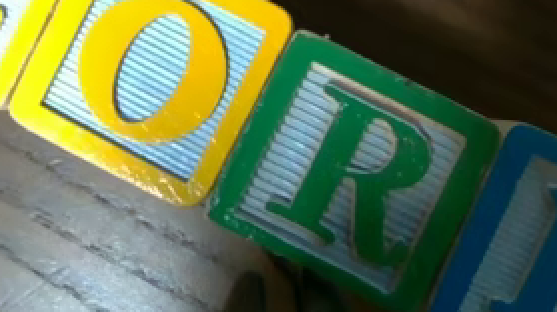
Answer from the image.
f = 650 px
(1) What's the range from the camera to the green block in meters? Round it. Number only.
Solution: 0.08
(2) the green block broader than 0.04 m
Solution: No
